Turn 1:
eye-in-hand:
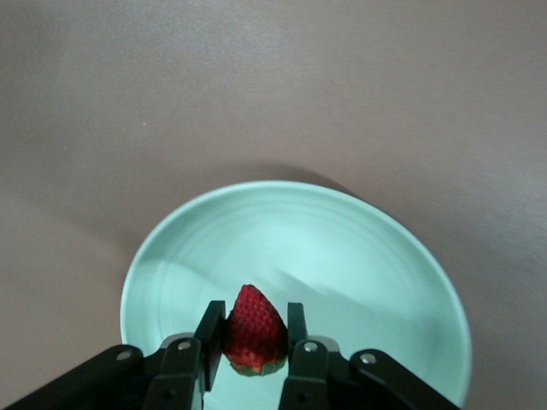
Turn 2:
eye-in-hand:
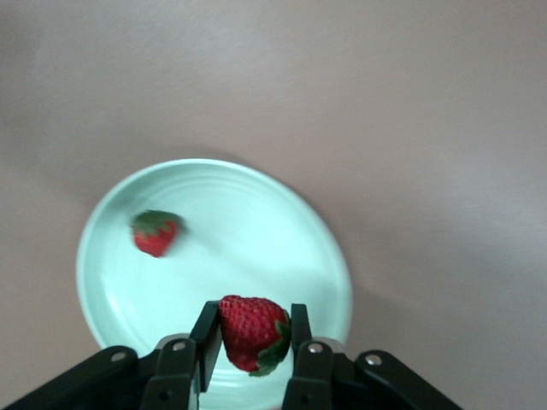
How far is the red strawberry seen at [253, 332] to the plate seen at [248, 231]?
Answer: 110 millimeters
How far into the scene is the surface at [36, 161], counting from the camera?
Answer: 256 millimeters
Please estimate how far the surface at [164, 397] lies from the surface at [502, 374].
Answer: 268 millimeters
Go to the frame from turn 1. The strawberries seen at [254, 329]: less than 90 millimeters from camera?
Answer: Nope
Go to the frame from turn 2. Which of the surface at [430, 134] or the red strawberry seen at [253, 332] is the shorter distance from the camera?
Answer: The red strawberry seen at [253, 332]
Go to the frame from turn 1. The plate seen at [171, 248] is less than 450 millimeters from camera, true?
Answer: Yep
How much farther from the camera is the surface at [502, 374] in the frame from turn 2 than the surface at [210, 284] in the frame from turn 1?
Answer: 42 millimeters
